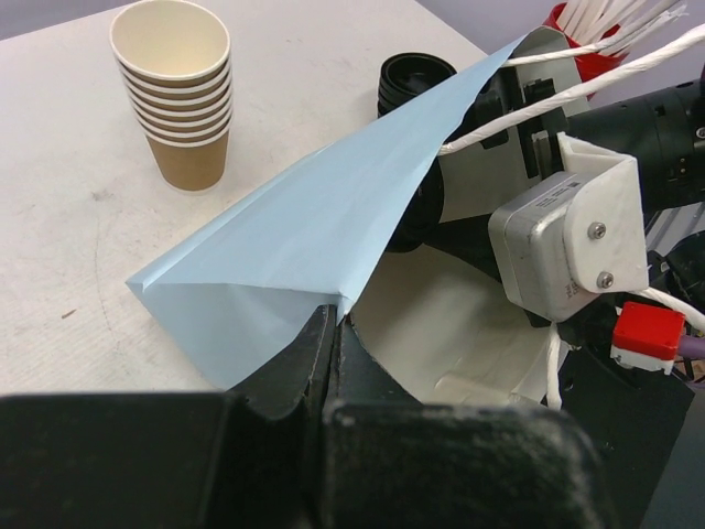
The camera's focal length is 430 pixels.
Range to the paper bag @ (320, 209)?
Approximately 0.189 metres.

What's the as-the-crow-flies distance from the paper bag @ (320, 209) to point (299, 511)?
I get 0.136 metres.

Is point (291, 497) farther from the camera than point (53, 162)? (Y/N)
N

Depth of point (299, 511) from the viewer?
0.070 metres from the camera.

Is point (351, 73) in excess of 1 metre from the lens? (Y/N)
N

